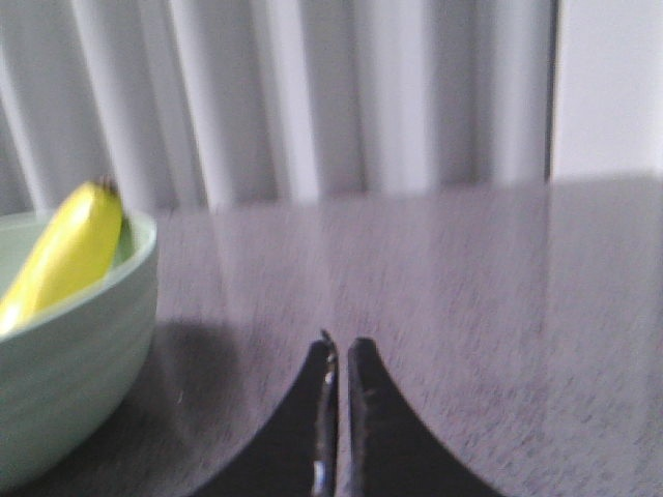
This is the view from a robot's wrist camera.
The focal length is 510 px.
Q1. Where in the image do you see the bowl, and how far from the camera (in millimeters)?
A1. (74, 363), 210 millimetres

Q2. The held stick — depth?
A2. Can't see any held stick

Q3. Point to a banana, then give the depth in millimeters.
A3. (63, 259), 288 millimetres

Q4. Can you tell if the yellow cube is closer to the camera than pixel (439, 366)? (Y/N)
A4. Not visible

